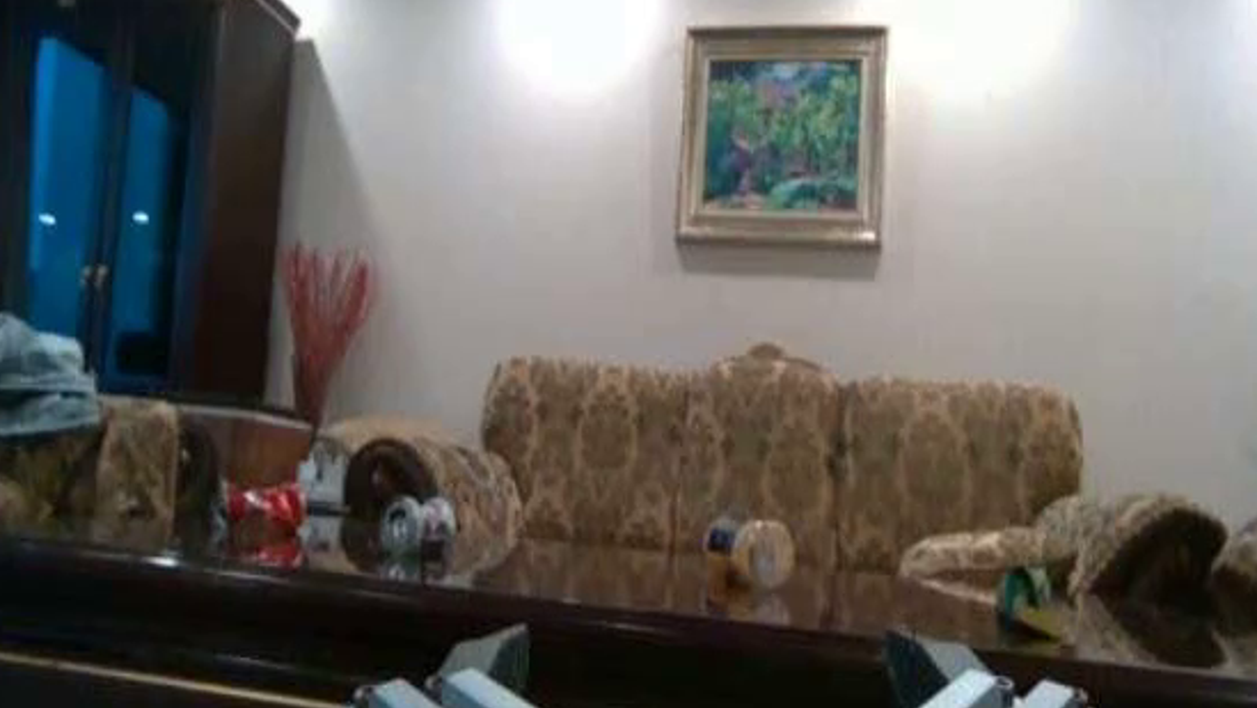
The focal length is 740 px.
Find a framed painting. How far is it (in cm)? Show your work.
Position in the image: (781, 138)
Edges: (683, 130), (885, 137)
Size in pixels = √((885 − 683)² + (137 − 130)²) = 202 px
Physical size ≈ 75.9 cm
Distance from the camera = focal length × physical size ÷ size in pixels = 740 × 75.9 ÷ 202 = 278.0 cm
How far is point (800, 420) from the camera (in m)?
2.44
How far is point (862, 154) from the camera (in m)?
2.75
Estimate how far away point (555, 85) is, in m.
3.01
